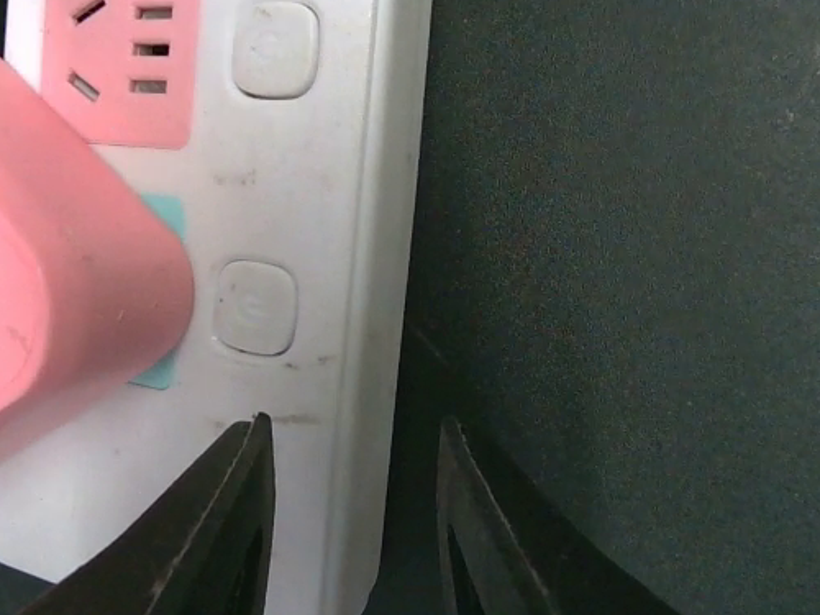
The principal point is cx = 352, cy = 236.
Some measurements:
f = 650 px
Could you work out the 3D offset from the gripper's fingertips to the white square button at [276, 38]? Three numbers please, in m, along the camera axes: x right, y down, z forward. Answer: -0.013, -0.064, 0.004
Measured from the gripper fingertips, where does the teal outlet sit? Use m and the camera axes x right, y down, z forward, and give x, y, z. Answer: -0.033, -0.009, 0.013
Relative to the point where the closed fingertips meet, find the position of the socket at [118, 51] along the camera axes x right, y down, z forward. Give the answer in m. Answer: -0.041, -0.065, 0.015
